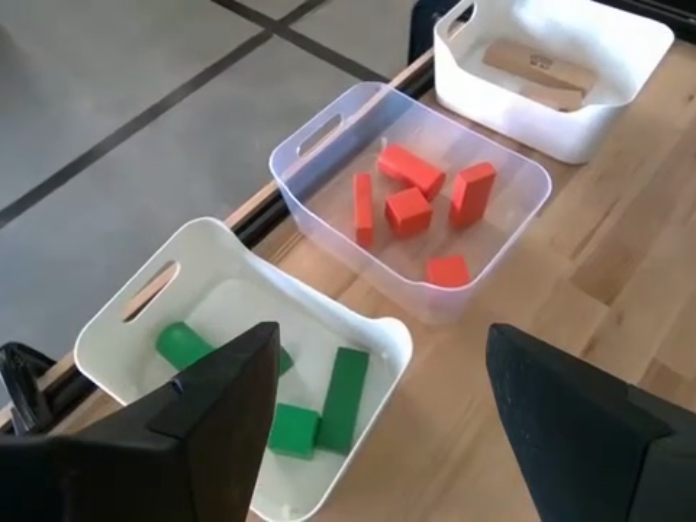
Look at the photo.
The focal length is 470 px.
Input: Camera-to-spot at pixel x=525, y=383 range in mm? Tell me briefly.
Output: Roughly 89 millimetres from the viewpoint.
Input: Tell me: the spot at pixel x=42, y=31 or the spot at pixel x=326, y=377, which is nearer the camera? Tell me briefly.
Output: That's the spot at pixel x=326, y=377.
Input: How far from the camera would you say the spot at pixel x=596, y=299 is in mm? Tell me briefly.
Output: About 389 millimetres.
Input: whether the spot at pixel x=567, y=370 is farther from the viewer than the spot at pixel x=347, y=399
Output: No.
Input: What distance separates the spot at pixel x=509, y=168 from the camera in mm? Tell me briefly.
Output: It's about 414 millimetres away.
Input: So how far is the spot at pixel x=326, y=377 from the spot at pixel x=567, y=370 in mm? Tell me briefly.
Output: That's roughly 299 millimetres.
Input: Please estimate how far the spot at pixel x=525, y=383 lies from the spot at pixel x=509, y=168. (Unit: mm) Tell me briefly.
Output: About 358 millimetres, straight-line.
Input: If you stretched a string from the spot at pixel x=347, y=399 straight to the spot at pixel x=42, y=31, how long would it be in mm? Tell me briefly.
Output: Roughly 2713 millimetres.
